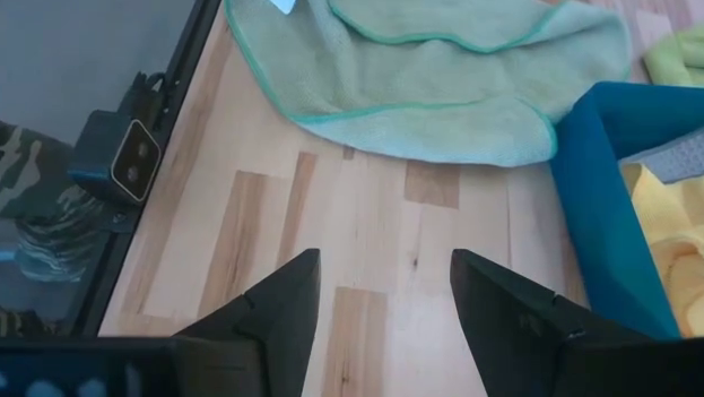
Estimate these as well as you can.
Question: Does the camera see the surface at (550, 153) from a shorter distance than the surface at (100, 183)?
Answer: No

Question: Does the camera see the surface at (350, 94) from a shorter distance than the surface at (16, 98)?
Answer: Yes

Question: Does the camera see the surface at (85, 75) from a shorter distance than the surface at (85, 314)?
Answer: No

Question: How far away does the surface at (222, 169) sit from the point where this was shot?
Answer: 278mm

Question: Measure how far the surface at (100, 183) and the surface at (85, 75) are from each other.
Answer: 1064mm

